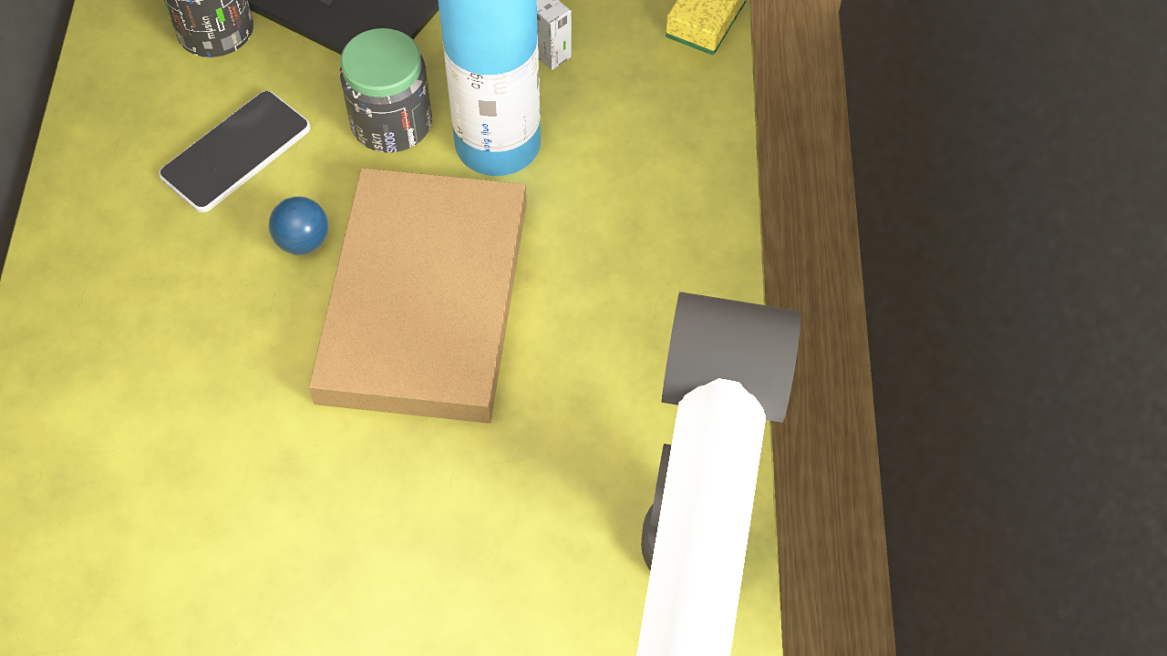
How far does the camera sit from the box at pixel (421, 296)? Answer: about 1.3 metres
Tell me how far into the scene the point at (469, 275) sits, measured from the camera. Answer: about 1.3 metres
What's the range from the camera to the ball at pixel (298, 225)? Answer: about 1.4 metres
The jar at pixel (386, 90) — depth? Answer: about 1.4 metres
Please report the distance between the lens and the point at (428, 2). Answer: about 1.5 metres
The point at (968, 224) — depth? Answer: about 1.7 metres
